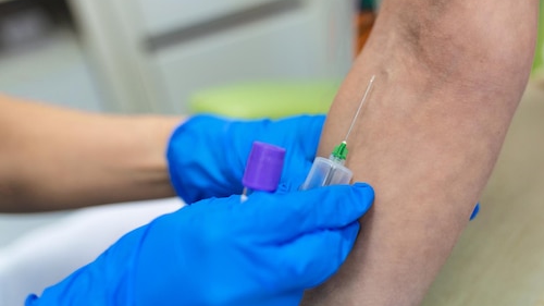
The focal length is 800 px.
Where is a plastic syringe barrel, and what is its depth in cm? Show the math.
Pixel: (326, 174)
Edge pixels: (305, 180), (350, 170)
Apparent span = √((350 − 305)² + (180 − 170)²) = 46 px
Physical span ≈ 2.1 cm
Depth = focal length × physical span ÷ apparent span = 800 × 2.1 ÷ 46 = 36.5 cm
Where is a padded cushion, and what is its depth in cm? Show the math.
Pixel: (266, 99)
Edge pixels: (189, 102), (335, 94)
Apparent span = √((335 − 189)² + (102 − 94)²) = 146 px
Physical span ≈ 11.2 cm
Depth = focal length × physical span ÷ apparent span = 800 × 11.2 ÷ 146 = 61.4 cm
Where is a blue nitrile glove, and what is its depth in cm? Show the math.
Pixel: (230, 150)
Edge pixels: (168, 164), (319, 136)
Apparent span = √((319 − 168)² + (164 − 136)²) = 154 px
Physical span ≈ 8.2 cm
Depth = focal length × physical span ÷ apparent span = 800 × 8.2 ÷ 154 = 42.6 cm
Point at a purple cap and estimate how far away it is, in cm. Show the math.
Pixel: (263, 167)
Edge pixels: (256, 190), (271, 145)
Apparent span = √((271 − 256)² + (190 − 145)²) = 47 px
Physical span ≈ 2.0 cm
Depth = focal length × physical span ÷ apparent span = 800 × 2.0 ÷ 47 = 34.0 cm
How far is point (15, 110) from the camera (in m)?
0.451
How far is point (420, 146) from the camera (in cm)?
35.2
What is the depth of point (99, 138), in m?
0.452
